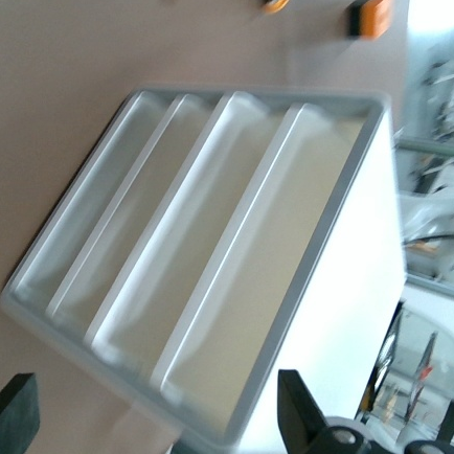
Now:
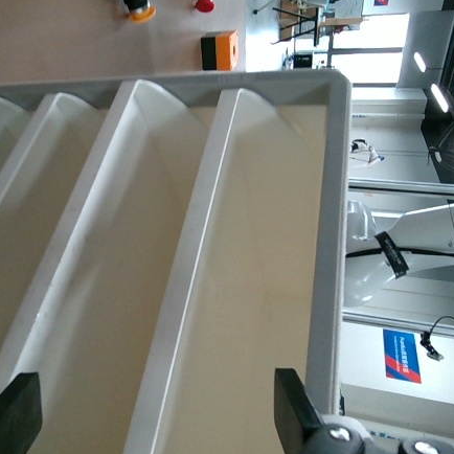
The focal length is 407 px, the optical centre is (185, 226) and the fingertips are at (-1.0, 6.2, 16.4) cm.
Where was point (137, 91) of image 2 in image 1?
[232, 101]
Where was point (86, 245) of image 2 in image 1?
[181, 208]
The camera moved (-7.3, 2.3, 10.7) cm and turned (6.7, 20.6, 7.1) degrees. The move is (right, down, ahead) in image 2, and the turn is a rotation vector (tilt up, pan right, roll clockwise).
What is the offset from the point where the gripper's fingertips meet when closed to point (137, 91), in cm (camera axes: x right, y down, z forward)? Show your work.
In image 1: (232, 101)
Lens distortion: small
Without the rotation = (232, 101) rotated by (-6.7, -20.6, -7.1) degrees = (71, 153)
Disparity in x = 71 - 137 = -66 px
Pixels from centre = 71 - 185 = -114 px
Depth = (focal length · move right - pixels from centre · move ahead) / disparity = (407 · (-7.3) - (-114) · 10.7) / (-66) = (-2971.1 - (-1219.8)) / (-66) = -1751.3 / (-66) = 26.5 cm
Right of the camera = (x - centre x) · depth / focal length = (137 - 185) · 26.5 / 407 = -3.1 cm
Down from the camera = (y - centre y) · depth / focal length = (91 - 226) · 26.5 / 407 = -8.8 cm
From the fingertips = (right, down, depth) - fingertips = (-3.1, -8.8, 26.5) - (-1.0, 6.2, 16.4) = (-2.1, -15.0, 10.1) cm
Would closing now pinch that exact spot? no
